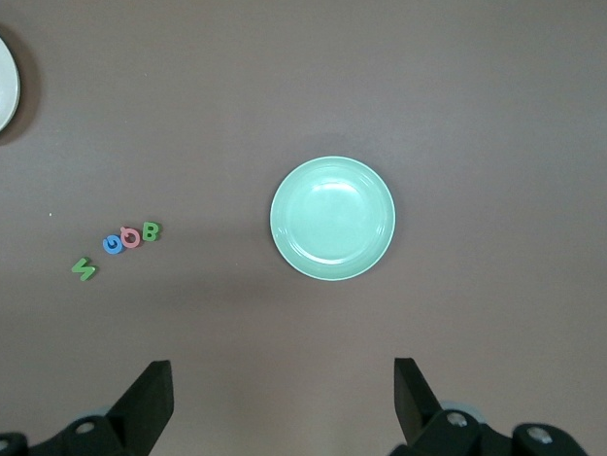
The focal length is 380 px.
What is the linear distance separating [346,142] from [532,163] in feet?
1.004

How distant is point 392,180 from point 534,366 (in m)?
0.412

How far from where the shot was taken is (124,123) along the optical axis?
1.988 feet

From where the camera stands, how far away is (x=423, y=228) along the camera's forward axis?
0.619 metres

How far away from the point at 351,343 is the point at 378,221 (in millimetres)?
217

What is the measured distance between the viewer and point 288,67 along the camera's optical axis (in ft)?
1.941

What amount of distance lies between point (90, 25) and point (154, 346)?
0.531m

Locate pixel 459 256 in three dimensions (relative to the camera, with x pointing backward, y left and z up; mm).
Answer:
(-623, -261, -47)

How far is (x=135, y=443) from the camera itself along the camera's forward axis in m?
0.117

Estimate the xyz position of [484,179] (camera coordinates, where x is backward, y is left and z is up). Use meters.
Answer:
(-0.607, -0.295, 0.079)

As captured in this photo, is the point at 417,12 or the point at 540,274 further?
the point at 540,274

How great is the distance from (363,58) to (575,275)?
0.505 metres

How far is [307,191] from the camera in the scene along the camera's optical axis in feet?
2.003

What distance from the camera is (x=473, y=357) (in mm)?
644

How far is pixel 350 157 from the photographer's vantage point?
0.608m

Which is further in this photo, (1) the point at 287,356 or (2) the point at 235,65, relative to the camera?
(1) the point at 287,356

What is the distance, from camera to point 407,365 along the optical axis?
0.448 ft

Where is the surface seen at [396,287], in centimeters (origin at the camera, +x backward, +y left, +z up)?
(-63.2, -15.7, -10.0)

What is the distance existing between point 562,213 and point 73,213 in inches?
31.98

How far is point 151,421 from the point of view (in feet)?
0.423
